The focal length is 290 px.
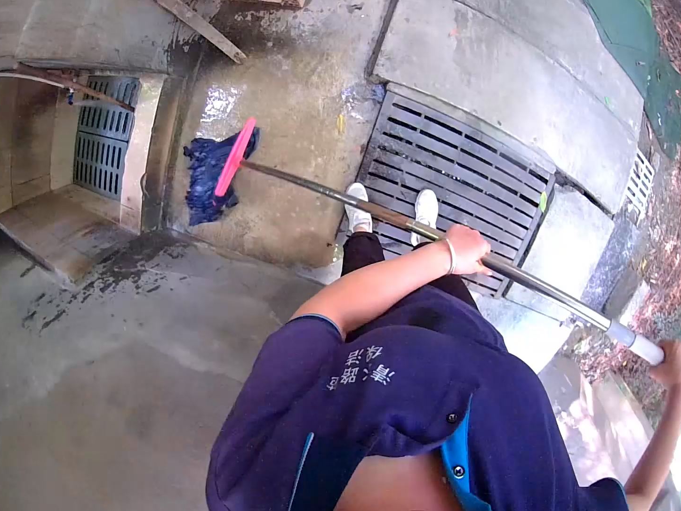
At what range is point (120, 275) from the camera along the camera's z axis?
0.871 meters

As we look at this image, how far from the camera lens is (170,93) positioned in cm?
92.8

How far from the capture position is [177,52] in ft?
2.679

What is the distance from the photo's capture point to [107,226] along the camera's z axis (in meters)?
1.059

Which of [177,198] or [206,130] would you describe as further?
[177,198]

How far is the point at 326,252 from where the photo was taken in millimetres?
1367

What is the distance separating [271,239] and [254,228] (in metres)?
0.096

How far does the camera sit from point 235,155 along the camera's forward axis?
3.275 feet

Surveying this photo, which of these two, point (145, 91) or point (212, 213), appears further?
point (212, 213)

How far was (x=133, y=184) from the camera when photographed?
3.239 feet

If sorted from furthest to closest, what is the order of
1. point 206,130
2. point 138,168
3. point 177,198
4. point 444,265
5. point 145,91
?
point 177,198 → point 206,130 → point 138,168 → point 145,91 → point 444,265

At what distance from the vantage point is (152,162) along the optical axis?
1018mm

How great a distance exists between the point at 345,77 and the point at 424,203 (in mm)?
614

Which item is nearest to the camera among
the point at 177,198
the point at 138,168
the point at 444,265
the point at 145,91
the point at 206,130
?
the point at 444,265

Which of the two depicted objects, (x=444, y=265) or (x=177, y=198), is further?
(x=177, y=198)

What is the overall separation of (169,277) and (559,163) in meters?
1.811

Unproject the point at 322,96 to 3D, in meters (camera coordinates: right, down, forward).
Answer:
(-0.067, -0.656, 1.073)

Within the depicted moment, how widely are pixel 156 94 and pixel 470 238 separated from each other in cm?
118.4

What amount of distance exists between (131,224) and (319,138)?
93.4cm

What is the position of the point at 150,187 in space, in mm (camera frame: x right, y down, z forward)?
(-851, -309, 1081)

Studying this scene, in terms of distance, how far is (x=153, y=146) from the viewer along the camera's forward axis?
97.5 cm

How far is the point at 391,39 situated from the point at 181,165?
1.081 meters

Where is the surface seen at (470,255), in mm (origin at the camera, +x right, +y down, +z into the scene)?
(218, 1, 452)
